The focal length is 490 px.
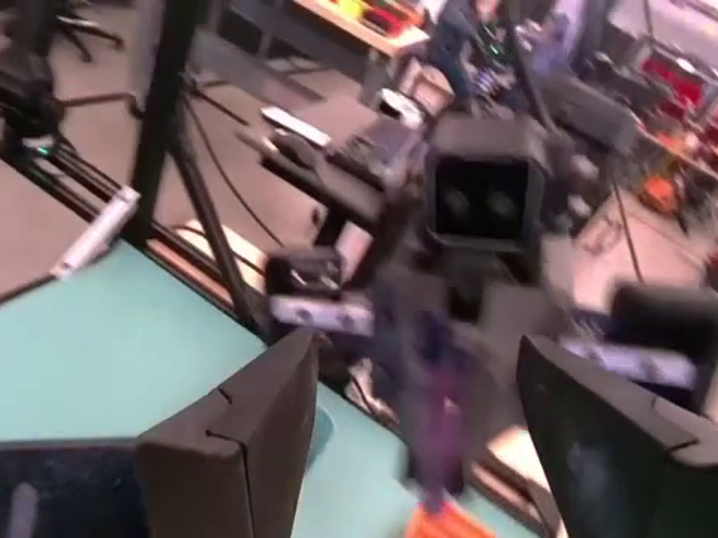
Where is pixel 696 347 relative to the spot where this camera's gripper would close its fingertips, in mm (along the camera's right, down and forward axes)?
(124, 13, 83)

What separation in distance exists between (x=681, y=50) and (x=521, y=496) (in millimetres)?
5269

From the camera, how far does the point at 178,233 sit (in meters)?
0.774

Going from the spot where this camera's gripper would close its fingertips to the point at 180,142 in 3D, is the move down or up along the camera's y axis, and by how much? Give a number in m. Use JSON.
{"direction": "up", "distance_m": 0.186}

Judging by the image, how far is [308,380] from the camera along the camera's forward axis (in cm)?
8.8

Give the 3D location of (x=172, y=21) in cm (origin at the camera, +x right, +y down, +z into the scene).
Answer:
(-22.1, -29.4, 57.9)

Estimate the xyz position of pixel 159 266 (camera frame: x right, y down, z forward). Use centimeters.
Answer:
(-30.6, -0.4, 75.1)

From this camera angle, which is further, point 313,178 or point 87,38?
point 87,38

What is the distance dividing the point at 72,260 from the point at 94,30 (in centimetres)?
322.4

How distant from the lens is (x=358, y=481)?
24.35 inches

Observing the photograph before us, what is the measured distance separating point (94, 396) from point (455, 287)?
512mm

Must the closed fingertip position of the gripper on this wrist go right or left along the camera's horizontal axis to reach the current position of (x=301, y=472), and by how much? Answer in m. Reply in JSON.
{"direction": "left", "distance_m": 0.025}

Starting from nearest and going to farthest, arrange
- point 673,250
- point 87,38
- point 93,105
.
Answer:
point 93,105 < point 87,38 < point 673,250

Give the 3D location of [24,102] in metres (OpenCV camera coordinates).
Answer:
(-0.511, -0.256, 0.751)

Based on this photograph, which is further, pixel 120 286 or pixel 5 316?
pixel 120 286

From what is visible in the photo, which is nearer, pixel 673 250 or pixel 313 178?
pixel 313 178

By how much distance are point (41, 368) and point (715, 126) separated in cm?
590.0

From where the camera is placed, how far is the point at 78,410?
53.9cm

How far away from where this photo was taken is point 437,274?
212 mm

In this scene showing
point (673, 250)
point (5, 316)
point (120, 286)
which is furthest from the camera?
point (673, 250)

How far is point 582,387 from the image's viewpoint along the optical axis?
0.259 feet

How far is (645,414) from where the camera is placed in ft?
0.225

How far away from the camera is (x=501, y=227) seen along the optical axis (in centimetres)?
21.1

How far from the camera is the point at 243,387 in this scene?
7.4cm

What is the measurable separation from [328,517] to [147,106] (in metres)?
0.561

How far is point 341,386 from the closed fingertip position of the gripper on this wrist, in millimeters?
628

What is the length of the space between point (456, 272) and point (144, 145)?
0.589m
